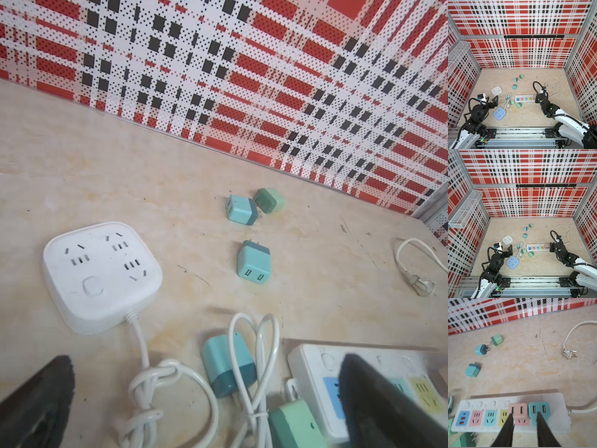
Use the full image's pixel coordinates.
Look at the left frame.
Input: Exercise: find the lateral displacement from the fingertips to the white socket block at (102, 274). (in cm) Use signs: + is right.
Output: -9.7
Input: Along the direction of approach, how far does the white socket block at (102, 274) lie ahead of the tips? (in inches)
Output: 5.9
